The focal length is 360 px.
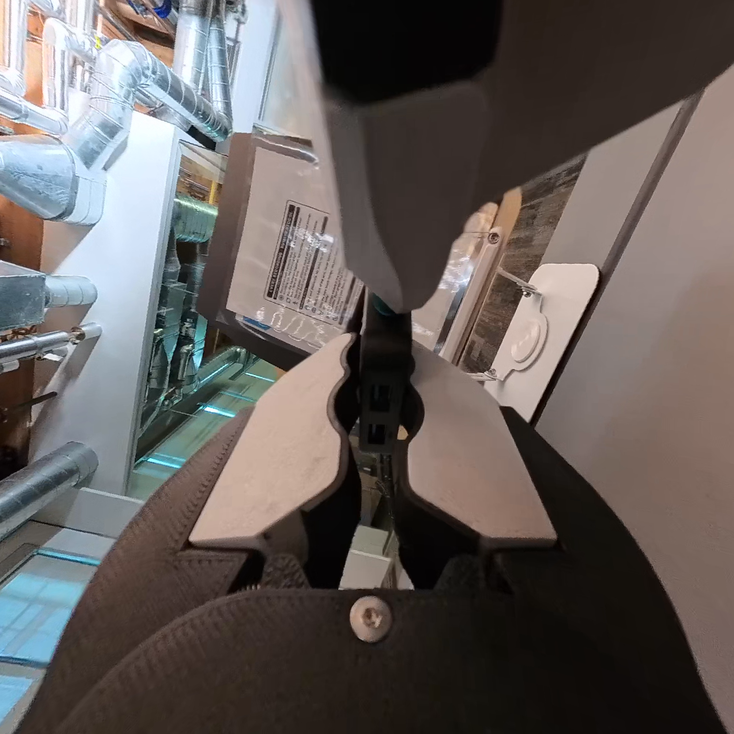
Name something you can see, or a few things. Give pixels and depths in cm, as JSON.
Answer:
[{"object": "switch", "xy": [381, 387], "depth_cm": 10.0}]

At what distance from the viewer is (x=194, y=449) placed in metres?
4.669

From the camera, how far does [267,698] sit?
1.67 inches

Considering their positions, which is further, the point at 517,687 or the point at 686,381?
the point at 686,381

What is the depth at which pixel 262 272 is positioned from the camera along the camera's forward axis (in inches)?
18.69

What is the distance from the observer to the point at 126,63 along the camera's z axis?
215.6 centimetres

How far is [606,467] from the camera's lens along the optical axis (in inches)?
12.17

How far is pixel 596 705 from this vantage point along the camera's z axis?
1.60 inches

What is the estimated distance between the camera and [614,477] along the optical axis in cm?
29.8

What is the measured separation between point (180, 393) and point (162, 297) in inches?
55.13

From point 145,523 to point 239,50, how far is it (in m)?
4.537

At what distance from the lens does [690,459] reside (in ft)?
0.789

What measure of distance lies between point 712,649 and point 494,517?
260 millimetres

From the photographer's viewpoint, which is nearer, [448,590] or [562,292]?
[448,590]

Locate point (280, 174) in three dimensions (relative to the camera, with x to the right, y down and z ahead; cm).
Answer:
(-10.4, -23.4, 44.2)

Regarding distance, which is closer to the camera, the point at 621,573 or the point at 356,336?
the point at 621,573

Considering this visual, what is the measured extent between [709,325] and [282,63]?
4403mm

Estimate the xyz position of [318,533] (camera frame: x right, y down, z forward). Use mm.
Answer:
(-9, 32, 69)
